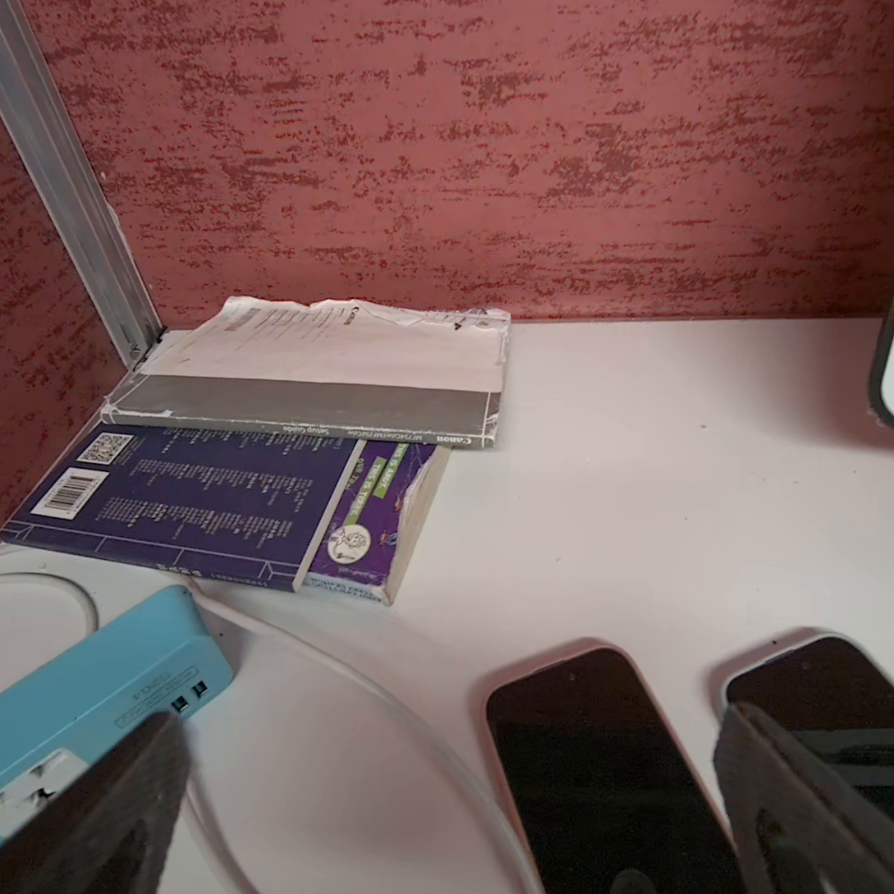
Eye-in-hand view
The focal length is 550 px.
### Need to align with the phone at pixel (624,832): what's my horizontal and vertical correction? No need to be exact.
Move the gripper 6cm right and 13cm down.

### What is the forward (approach-axis) distance from the jaw tips to the phone at pixel (624,832)? No need to be exact.
6cm in the pointing direction.

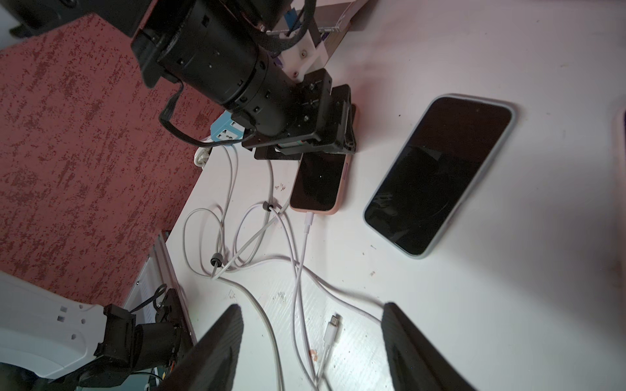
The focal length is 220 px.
### Need to align with the phone at pixel (461,131): what's my horizontal and vertical correction? No need to be exact.
Move the gripper 14cm right and 4cm up.

### What is the forward (approach-axis) distance from the jaw tips to the phone at pixel (461,131)? No need to be exact.
15cm in the pointing direction.

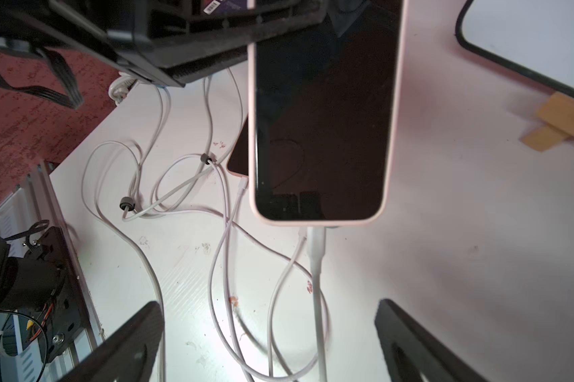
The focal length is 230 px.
### Need to align with the phone at pixel (324,72): what's my horizontal and vertical correction? No need to be exact.
Move the gripper 3cm right and 8cm up.

### What is the forward (approach-axis) distance from the jaw tips to the phone at pixel (324,72)? No need to be exact.
6cm in the pointing direction.

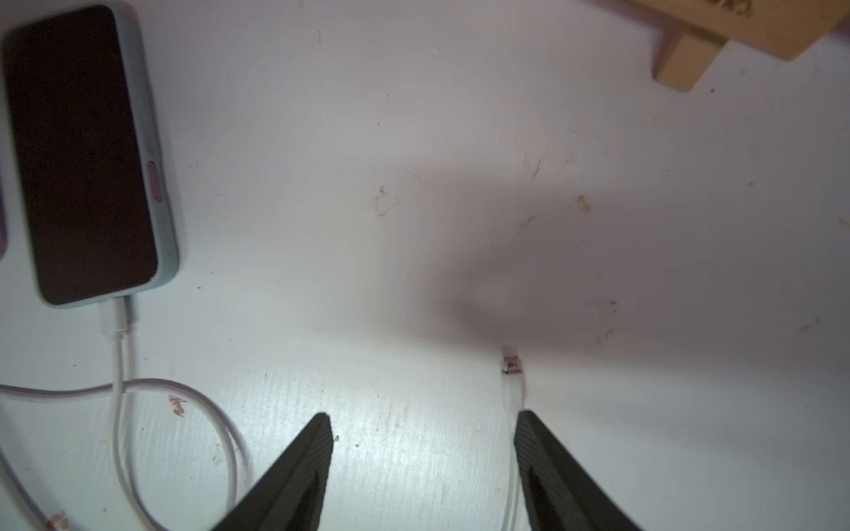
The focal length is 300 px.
### Need to align with the phone at pixel (78,89): what's my horizontal and vertical correction? No need to be exact.
Move the gripper 19cm left and 9cm up.

### What is the forward (approach-axis) distance from the jaw tips to the phone at pixel (78,89)? No need to be exact.
12cm in the pointing direction.

